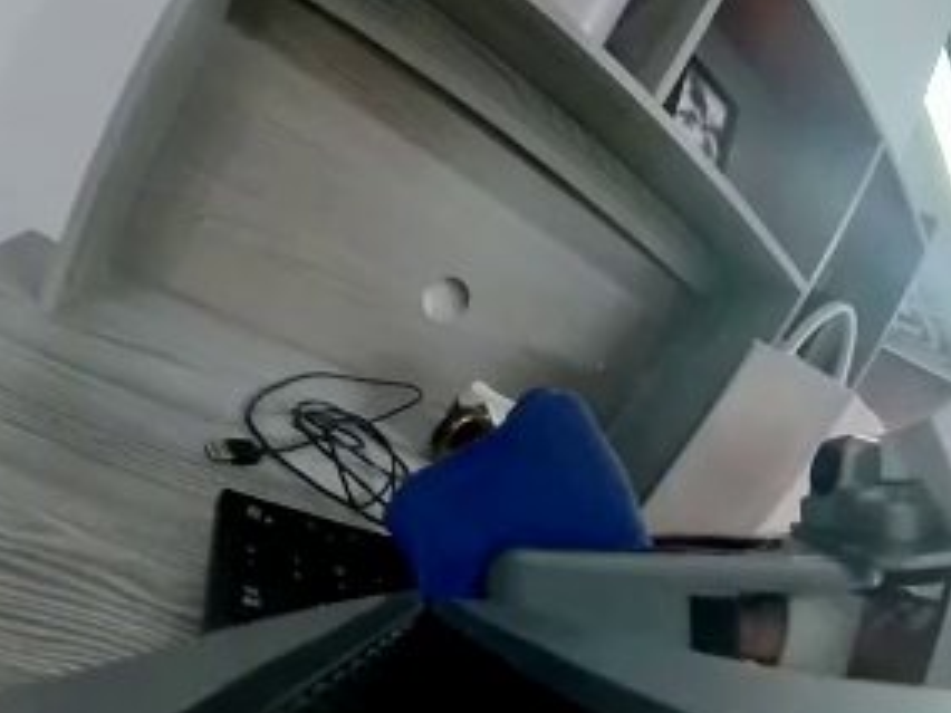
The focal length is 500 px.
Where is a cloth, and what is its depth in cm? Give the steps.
Position in the image: (520, 487)
Endpoints: (387, 524), (618, 456)
Apparent span = √((618 - 387)² + (524 - 456)²) = 241 px
Physical span ≈ 8.6 cm
Distance from the camera = focal length · physical span / apparent span = 500 · 8.6 / 241 = 17.8 cm
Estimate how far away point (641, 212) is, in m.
0.52
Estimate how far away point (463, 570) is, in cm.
15.5
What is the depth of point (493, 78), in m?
0.42
